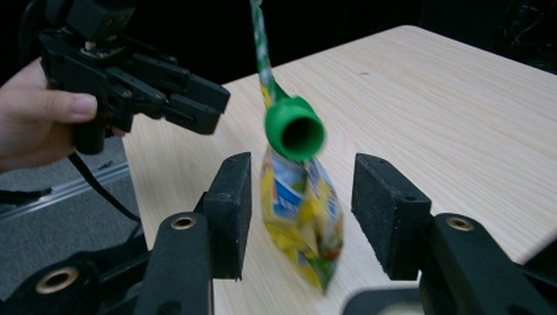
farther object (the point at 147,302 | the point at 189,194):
The point at 189,194.
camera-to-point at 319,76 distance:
47.3 cm.
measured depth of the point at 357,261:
24.5 cm.
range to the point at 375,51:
52.3 cm.
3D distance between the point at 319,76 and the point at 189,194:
28.9 cm.
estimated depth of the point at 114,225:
104.8 cm.
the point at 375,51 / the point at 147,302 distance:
56.1 cm.
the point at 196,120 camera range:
23.7 cm.
